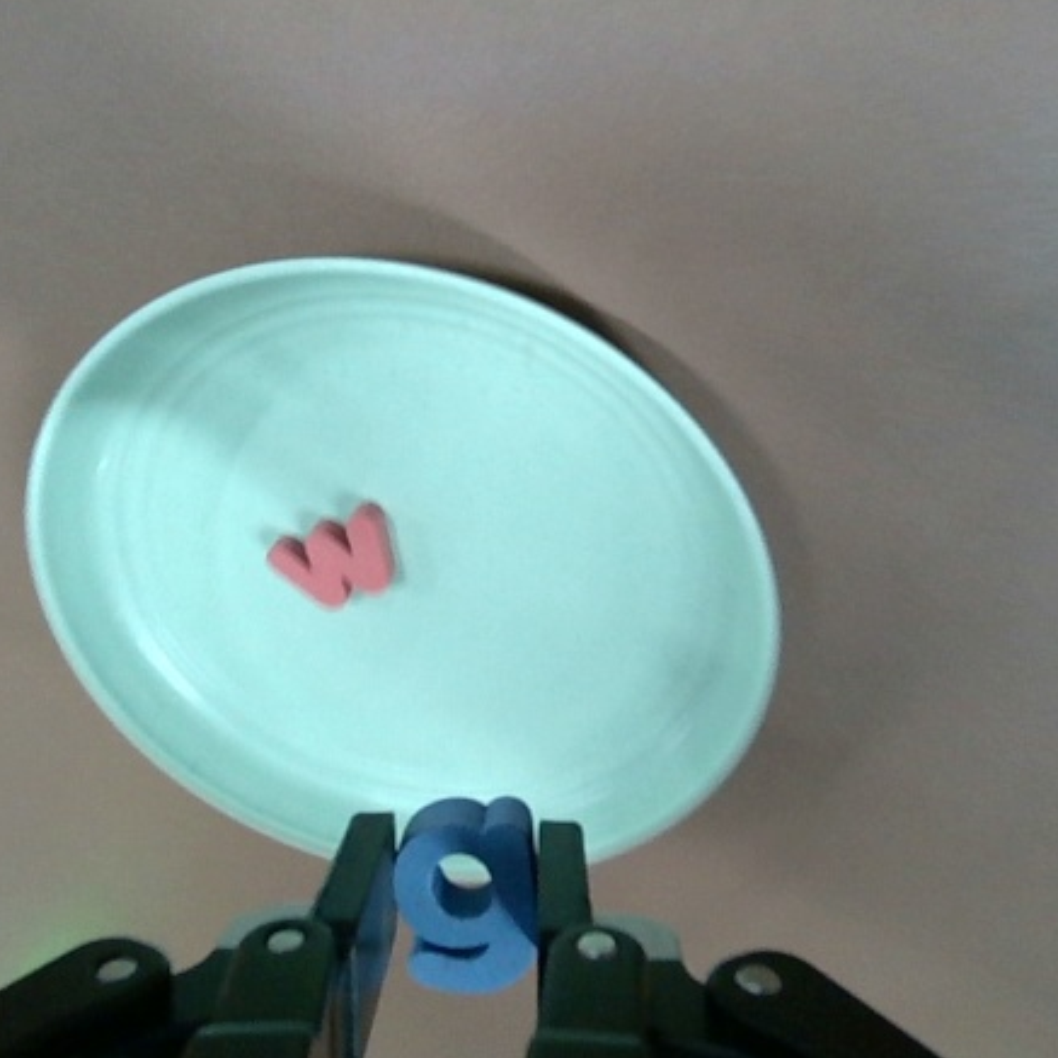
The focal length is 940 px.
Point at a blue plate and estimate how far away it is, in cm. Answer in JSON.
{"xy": [567, 645], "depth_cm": 27.0}
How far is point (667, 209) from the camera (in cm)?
20.5
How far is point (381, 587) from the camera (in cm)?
26.1
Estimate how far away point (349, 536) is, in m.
0.25
